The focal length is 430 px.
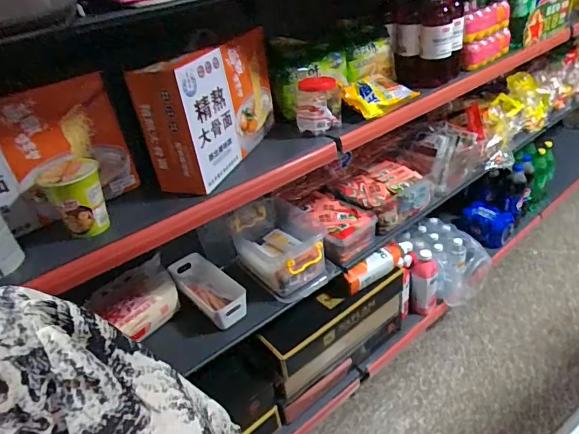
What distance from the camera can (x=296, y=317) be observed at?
4.289 feet

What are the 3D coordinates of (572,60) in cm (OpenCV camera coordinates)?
(123.4, -68.2, 188.0)

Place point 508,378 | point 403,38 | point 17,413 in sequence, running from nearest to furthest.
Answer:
point 17,413 → point 403,38 → point 508,378

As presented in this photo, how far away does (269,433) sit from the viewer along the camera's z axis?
1225mm

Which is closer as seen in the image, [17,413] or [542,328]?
[17,413]

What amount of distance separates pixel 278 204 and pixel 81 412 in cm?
109.1

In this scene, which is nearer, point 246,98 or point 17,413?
point 17,413

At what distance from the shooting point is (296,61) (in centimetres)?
106.5

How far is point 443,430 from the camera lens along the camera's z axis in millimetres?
1342

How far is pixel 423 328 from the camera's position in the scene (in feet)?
5.053

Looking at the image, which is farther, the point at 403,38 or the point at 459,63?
the point at 459,63

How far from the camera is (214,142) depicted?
0.824m

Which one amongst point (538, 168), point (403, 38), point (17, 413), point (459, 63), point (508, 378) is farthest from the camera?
point (538, 168)

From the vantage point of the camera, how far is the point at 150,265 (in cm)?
101.9

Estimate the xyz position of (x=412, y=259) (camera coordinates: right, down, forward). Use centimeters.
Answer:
(42.1, 14.6, 147.6)

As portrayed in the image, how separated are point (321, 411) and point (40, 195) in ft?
3.233

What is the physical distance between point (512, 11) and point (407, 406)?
1.297 meters

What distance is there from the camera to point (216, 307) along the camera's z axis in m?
1.055

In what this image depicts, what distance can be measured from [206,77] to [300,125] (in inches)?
11.57

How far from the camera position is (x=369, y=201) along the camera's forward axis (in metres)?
1.273

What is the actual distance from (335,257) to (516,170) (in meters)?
0.994

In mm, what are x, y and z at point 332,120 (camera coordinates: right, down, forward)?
(99, -226, 1006)

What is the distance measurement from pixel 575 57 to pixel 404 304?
54.34 inches
